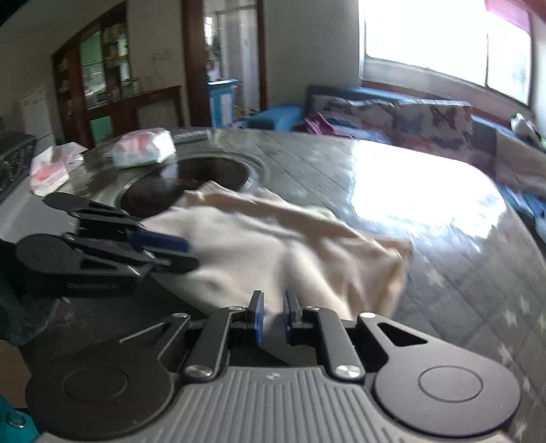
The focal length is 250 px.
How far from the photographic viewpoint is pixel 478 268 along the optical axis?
0.730 feet

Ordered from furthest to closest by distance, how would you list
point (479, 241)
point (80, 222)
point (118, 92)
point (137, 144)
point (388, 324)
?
1. point (118, 92)
2. point (137, 144)
3. point (479, 241)
4. point (80, 222)
5. point (388, 324)

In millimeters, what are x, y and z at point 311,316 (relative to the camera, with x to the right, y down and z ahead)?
(16, 33, 101)

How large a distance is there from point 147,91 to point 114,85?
3.275 ft

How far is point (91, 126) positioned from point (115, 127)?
80.3cm

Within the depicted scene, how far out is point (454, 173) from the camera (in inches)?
17.32

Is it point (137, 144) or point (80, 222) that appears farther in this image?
point (137, 144)

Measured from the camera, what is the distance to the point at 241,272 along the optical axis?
8.01 inches

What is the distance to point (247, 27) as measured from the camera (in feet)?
10.718

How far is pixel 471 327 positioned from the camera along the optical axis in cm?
16.6

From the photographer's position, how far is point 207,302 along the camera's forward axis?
0.182 m

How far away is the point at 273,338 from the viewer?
5.85 inches

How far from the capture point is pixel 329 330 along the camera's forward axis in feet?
0.261

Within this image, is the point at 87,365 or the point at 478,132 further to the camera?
the point at 478,132

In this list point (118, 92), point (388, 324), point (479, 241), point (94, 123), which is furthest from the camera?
point (94, 123)

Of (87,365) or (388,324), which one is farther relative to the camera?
(388,324)

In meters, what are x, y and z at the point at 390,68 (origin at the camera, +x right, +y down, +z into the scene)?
(1.157, -1.659, 1.903)

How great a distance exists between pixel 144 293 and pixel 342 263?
184mm

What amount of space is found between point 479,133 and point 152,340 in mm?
2205

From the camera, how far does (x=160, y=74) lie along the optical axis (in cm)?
209.9

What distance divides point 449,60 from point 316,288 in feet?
9.842

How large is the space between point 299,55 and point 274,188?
1.932 metres

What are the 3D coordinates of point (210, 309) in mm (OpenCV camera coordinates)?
(-46, 54, 179)
